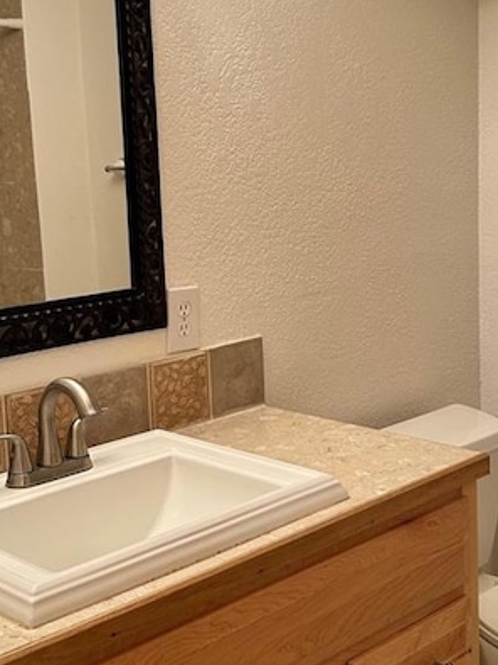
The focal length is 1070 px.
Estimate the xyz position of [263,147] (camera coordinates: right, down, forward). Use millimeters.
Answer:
(29, -368, 2102)

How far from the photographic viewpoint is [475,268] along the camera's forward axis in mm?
2651

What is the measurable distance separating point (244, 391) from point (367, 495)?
54 centimetres

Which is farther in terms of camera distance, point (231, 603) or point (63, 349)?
point (63, 349)

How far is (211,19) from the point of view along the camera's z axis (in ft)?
6.49

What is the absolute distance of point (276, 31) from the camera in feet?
6.88

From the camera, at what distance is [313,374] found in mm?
2264

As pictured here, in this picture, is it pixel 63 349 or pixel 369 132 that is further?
pixel 369 132

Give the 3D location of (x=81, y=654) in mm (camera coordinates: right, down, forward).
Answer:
(-190, 365, 1239)

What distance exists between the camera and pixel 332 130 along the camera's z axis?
7.32ft

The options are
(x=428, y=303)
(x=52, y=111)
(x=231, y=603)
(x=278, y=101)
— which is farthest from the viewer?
(x=428, y=303)

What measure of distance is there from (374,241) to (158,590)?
123 cm

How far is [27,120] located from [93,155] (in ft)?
0.44

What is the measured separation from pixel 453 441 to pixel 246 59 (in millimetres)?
907

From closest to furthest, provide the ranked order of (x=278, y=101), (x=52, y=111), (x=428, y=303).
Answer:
(x=52, y=111), (x=278, y=101), (x=428, y=303)

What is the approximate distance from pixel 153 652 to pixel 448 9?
1.73 m

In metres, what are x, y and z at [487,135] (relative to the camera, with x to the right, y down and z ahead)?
(0.58, -0.48, 2.59)

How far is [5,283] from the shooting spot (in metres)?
1.74

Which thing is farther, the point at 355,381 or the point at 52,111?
the point at 355,381

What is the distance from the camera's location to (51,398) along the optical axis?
165 cm

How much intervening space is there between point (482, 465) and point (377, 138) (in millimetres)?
855

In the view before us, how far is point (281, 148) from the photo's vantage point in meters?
2.14

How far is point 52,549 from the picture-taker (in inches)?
64.7
